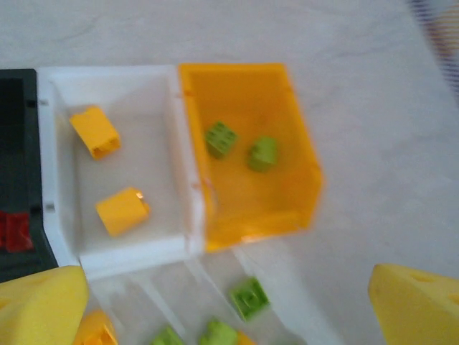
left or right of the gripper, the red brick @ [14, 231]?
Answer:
left
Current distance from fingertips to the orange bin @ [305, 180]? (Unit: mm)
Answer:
around 215 millimetres
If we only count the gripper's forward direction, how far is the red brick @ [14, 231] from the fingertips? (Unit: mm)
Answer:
around 128 millimetres
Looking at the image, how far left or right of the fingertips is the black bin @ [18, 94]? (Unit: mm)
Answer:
184 millimetres left
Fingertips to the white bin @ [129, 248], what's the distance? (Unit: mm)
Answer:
around 174 millimetres
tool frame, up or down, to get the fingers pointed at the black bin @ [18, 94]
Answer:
up
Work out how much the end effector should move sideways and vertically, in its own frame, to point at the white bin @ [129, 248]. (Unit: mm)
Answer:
83 millimetres left and 92 millimetres down
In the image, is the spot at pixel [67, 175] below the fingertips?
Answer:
no
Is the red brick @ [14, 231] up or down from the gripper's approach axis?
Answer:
down
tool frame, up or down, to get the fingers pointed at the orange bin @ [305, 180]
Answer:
down
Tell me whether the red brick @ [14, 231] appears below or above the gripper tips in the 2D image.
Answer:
above
